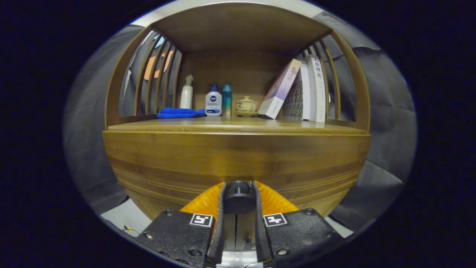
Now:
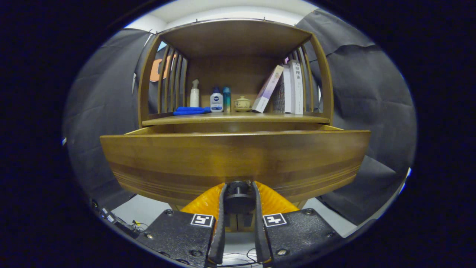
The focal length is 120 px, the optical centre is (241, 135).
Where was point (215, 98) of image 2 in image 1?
[212, 98]
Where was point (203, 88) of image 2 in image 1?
[198, 86]
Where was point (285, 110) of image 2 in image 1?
[303, 116]
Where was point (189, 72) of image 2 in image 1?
[183, 67]
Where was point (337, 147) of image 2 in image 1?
moved
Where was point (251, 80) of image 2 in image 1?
[259, 78]
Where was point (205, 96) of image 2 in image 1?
[200, 96]
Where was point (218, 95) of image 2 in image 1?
[215, 94]
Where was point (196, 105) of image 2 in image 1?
[188, 106]
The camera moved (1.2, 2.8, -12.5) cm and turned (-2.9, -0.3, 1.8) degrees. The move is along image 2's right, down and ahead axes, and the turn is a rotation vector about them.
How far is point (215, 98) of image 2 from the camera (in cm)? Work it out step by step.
Match in image 1: (212, 98)
Lens distortion: too large to triangulate
Estimated depth: about 52.5 cm
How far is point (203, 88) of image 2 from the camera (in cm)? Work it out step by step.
Match in image 1: (198, 86)
Lens distortion: too large to triangulate
Estimated depth: about 55.0 cm
